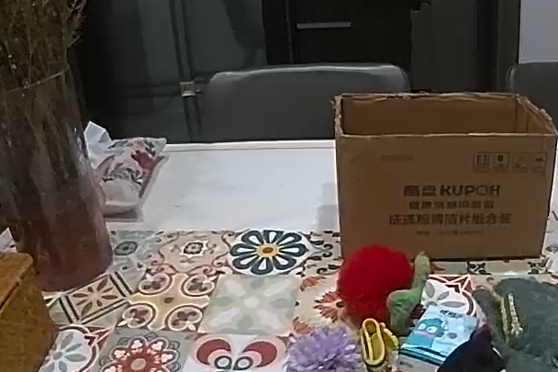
When sorting by increasing size, is it an error if the cardboard box located at (440,174) comes earlier than the purple flower located at (323,365)?
=> Yes
Say someone nudges the cardboard box located at (440,174) straight toward the middle of the picture. Would it slide right or left?
=> Left
Suppose someone pokes the red pompom so it slides right in the picture; does it go away from the centre or toward the centre of the frame?
=> Away from the centre
Could the gripper sweep through the whole left half of the photo and hit the cardboard box located at (440,174)?
=> No
Which way, left or right, should the robot turn its wrist to bring the red pompom to the middle of the picture?
=> Right
Would it be a mistake to say the cardboard box located at (440,174) is smaller than the red pompom?
=> Yes
